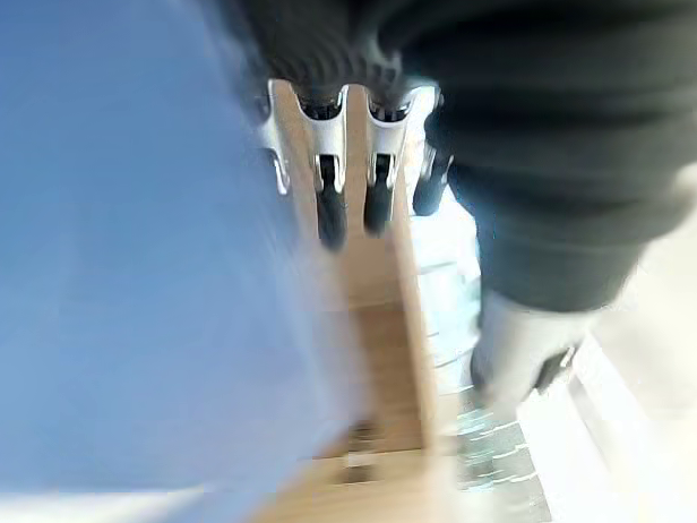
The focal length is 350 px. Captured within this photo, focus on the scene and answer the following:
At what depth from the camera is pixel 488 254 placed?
91 millimetres

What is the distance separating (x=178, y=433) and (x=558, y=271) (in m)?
0.182

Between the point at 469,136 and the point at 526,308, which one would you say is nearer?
the point at 469,136

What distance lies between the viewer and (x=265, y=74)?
0.072m

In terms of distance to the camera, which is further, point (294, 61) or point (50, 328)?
point (50, 328)

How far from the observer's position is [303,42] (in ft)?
0.207

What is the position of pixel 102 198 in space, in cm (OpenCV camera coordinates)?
(-8.7, -2.2, 13.0)

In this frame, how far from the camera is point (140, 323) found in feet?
0.491

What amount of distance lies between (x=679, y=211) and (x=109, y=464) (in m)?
0.206

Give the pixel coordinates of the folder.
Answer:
(101,211)

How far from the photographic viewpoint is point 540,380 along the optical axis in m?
0.159

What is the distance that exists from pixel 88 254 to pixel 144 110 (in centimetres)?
5.5

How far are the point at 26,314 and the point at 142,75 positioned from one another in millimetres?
89

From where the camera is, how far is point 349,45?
0.065m

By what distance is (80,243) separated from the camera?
12.9 centimetres

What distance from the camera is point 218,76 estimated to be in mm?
138

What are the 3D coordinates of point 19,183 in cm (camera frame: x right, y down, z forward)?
(-10.0, -2.4, 11.1)

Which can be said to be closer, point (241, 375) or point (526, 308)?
point (526, 308)
